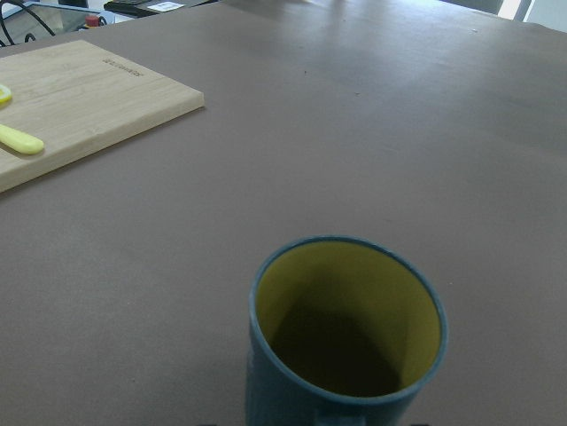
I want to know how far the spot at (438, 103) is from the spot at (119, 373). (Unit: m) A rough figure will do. About 0.54 m
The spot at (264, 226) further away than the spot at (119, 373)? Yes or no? Yes
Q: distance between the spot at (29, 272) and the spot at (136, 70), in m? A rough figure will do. About 0.33 m
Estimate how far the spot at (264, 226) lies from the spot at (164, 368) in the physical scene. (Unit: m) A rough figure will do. About 0.14 m
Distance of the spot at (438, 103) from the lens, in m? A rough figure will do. About 0.59 m
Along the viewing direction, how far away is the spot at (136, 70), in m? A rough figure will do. About 0.52 m
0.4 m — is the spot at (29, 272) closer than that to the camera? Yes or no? Yes
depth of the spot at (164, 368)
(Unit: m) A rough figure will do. About 0.24 m
